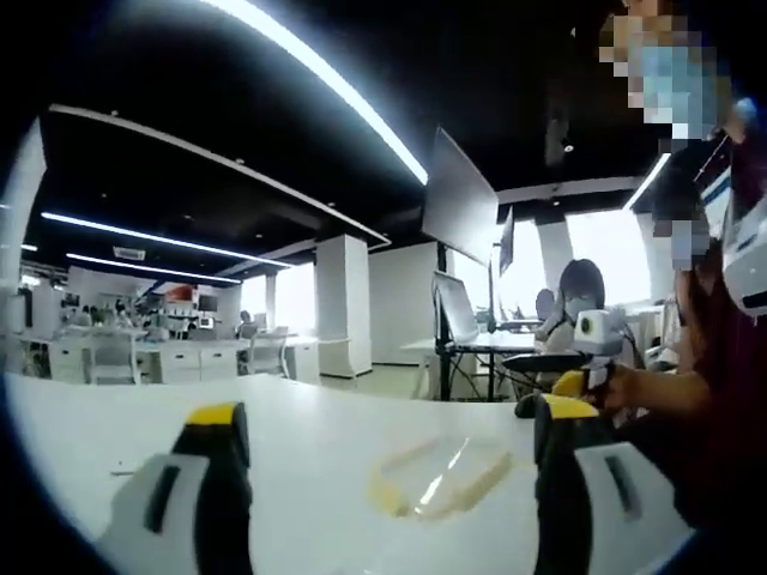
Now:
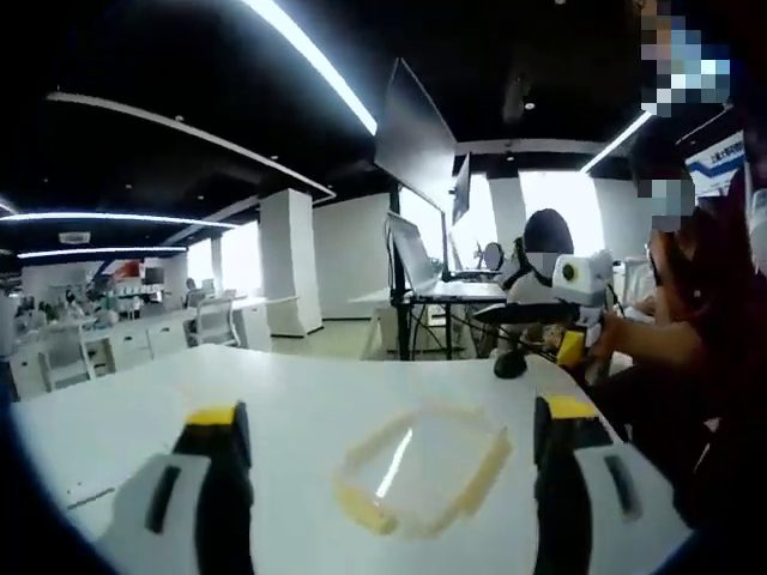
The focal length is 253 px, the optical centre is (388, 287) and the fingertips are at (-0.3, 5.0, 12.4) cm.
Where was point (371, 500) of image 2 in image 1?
[394, 493]
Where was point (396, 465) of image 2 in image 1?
[418, 472]
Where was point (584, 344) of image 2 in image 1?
[586, 384]
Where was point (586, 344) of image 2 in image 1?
[589, 385]
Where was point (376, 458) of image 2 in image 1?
[404, 467]
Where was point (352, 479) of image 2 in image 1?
[383, 480]
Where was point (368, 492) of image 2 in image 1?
[394, 488]
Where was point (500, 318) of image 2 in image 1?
[526, 366]
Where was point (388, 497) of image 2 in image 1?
[408, 492]
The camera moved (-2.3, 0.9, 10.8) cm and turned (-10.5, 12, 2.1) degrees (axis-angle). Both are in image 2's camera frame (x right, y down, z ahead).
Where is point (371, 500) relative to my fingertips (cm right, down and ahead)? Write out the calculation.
Match in image 1: (394, 493)
Lens distortion: noticeable, but triangulation still works here
With the camera's turn undone = (394, 493) rotated by (10.5, -12, -2.1) degrees = (349, 428)
Disparity in y = 428 - 500 = -72 px
Pixels from centre = 428 - 287 = 141 px
Depth = (focal length * move down - pixels from centre * move ahead) / disparity = (253 * 0.9 - 141 * 10.8) / (-72) = (227.7 - 1522.8) / (-72) = -1295.1 / (-72) = 18.0 cm
Right of the camera ≈ -1.6 cm
Down from the camera ≈ 20.9 cm
Offset = (right, down, depth) - fingertips = (-1.6, 20.9, 18.0) - (-0.3, 5.0, 12.4) = (-1.3, 15.9, 5.6) cm
If I closed now, would that point be between the fingertips? no
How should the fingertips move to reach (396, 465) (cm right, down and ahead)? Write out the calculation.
Match in image 1: (418, 472)
Lens distortion: too large to triangulate
Estimated depth ≈ 24.3 cm
Right of the camera ≈ 0.9 cm
Down from the camera ≈ 21.0 cm
Offset = (right, down, depth) - fingertips = (0.9, 21.0, 24.3) - (-0.3, 5.0, 12.4) = (1.2, 16.0, 11.9) cm
If I closed now, would that point be between the fingertips? no
